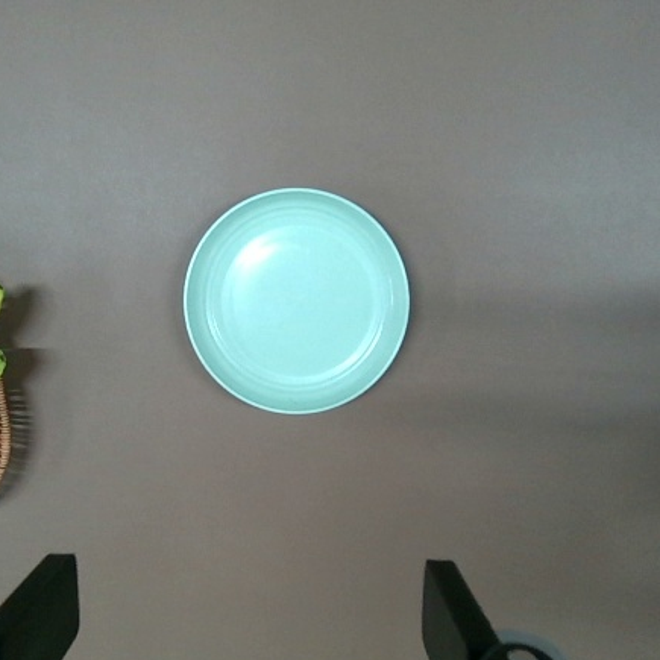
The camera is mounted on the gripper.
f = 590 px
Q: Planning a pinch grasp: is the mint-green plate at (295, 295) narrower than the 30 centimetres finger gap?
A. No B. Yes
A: B
